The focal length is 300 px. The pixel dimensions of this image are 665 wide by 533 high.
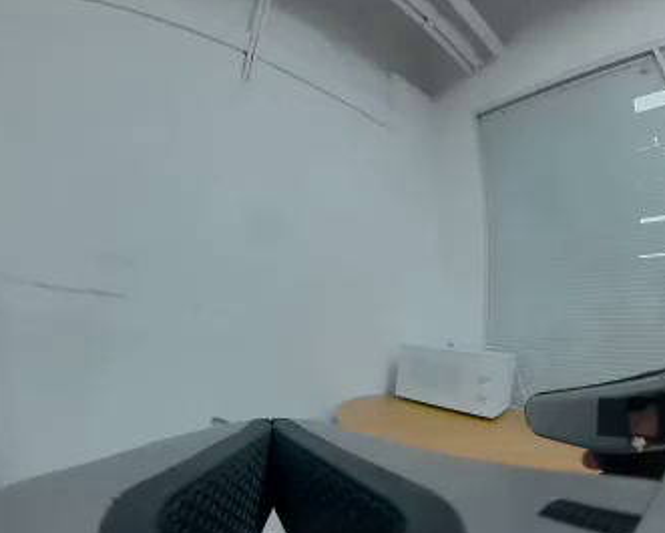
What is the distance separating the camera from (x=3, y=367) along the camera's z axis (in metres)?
0.490

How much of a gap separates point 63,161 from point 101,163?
0.115 metres

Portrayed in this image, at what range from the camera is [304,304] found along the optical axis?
3.776 ft

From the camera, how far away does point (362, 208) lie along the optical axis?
4.641 ft

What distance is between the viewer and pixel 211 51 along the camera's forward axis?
0.981m

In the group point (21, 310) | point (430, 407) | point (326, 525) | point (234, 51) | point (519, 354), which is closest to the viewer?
point (326, 525)

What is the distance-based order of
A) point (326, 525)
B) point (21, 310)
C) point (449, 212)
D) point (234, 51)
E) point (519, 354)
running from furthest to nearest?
point (449, 212) > point (519, 354) > point (234, 51) > point (21, 310) > point (326, 525)

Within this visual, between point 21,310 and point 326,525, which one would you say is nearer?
point 326,525

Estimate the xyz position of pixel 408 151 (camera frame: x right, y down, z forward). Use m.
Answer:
(0.459, -0.669, 1.738)

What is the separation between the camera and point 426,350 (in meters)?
1.318

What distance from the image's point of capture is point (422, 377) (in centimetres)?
129.9

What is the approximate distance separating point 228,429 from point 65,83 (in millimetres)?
1141

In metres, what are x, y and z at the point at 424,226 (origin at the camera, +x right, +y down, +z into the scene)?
(0.536, -0.231, 1.749)

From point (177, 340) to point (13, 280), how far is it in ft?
1.675

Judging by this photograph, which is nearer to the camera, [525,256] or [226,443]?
[226,443]

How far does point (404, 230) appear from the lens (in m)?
1.610

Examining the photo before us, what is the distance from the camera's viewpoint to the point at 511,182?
1.585 m

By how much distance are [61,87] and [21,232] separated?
479 mm

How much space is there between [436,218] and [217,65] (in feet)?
4.747

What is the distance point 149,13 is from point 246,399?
4.880ft

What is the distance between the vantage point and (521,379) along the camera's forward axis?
136.8 cm

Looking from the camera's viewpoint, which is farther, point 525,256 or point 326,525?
point 525,256

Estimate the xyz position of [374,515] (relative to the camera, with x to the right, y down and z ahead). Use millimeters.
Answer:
(12, 60, 61)
